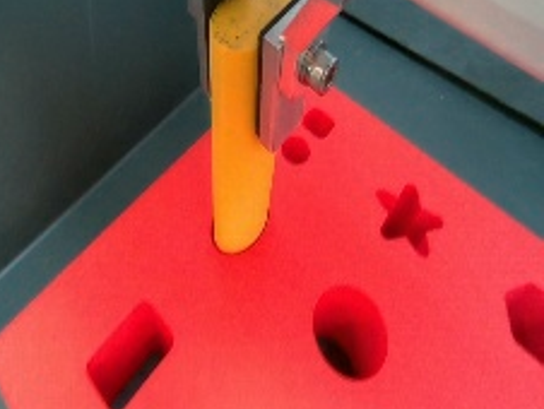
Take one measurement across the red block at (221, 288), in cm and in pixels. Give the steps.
True size ≈ 23.4 cm
Edges: (49, 288), (518, 288)
Size in pixels = 518 - 49 = 469 px
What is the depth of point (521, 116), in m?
0.319
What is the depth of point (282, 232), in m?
0.200
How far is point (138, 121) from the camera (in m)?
0.287
